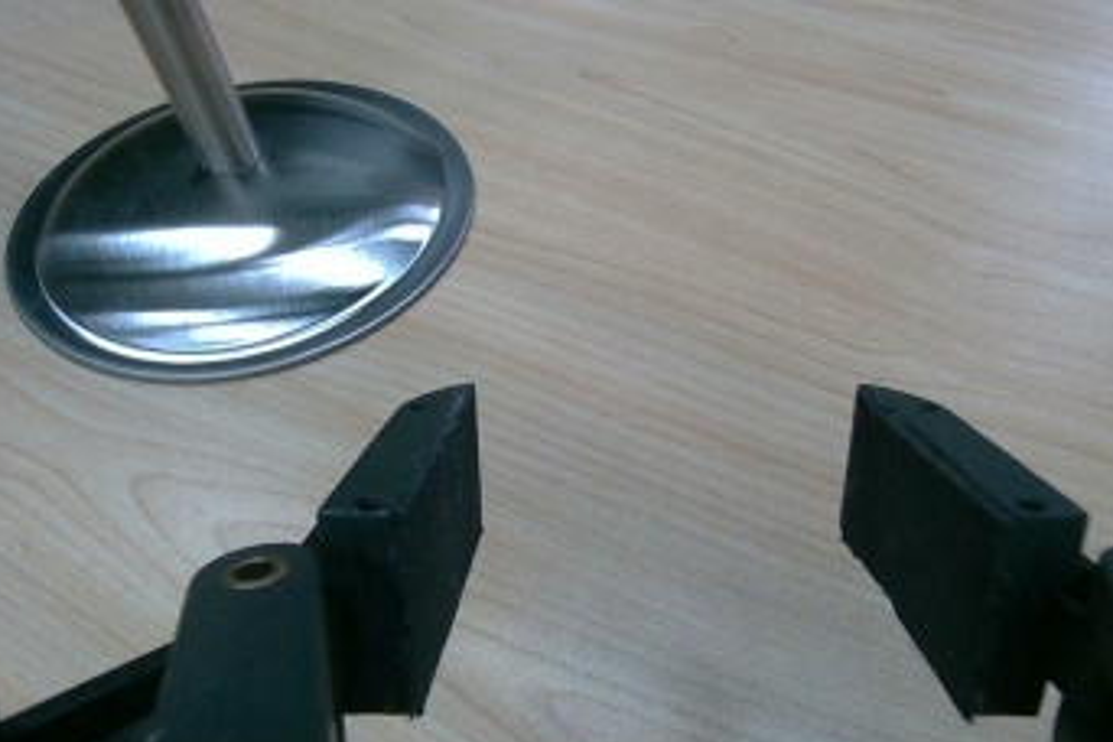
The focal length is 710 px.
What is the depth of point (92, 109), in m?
0.269
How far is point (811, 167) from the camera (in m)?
0.260
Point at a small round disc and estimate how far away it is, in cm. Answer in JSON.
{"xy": [190, 274], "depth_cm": 21.1}
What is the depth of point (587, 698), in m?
0.152
